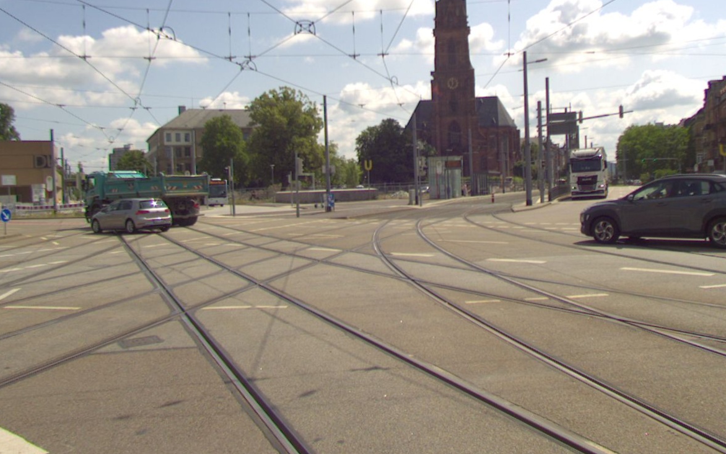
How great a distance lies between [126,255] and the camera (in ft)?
66.5

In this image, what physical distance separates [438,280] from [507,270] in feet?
5.51

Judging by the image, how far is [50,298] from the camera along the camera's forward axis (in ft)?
34.8

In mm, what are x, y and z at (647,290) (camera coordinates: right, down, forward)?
(4074, 880, 8771)

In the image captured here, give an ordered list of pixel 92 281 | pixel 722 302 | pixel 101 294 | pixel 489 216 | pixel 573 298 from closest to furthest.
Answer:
pixel 722 302 < pixel 573 298 < pixel 101 294 < pixel 92 281 < pixel 489 216

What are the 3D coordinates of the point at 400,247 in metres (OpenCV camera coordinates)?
(1.12, 0.57, 18.29)

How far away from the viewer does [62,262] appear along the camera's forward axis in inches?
700

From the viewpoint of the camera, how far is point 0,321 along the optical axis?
8663mm

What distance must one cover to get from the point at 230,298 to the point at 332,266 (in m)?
4.66

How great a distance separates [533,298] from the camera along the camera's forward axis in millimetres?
8644

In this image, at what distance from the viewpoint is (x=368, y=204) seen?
69.7m

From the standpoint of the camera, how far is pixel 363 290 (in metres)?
9.96

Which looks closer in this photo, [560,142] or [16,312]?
[16,312]

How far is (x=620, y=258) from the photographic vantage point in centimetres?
1287

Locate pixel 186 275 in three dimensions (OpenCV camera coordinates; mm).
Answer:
(-3723, 977, 13275)

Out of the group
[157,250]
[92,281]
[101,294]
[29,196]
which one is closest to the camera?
[101,294]

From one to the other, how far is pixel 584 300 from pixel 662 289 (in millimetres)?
1492

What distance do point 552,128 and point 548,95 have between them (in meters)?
3.93

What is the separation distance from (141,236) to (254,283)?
15492 millimetres

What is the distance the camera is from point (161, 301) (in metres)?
9.89

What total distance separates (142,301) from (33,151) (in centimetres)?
6593

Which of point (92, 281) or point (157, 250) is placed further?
point (157, 250)

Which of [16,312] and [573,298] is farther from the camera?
[16,312]
